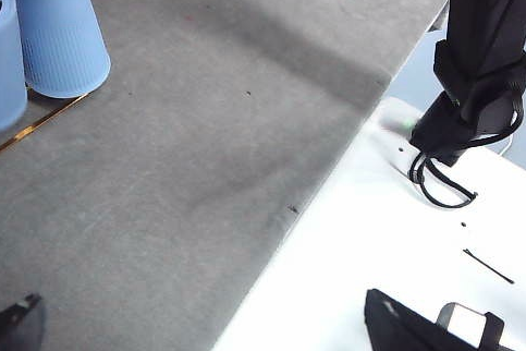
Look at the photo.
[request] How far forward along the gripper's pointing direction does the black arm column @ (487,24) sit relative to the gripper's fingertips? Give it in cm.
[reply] 35.3 cm
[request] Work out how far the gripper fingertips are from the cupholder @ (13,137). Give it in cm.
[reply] 40.5 cm
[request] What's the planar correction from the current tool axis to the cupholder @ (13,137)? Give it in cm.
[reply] 18.6 cm left; 5.1 cm down
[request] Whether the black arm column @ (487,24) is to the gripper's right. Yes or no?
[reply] yes
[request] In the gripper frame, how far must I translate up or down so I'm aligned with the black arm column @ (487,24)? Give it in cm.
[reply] 5.2 cm up
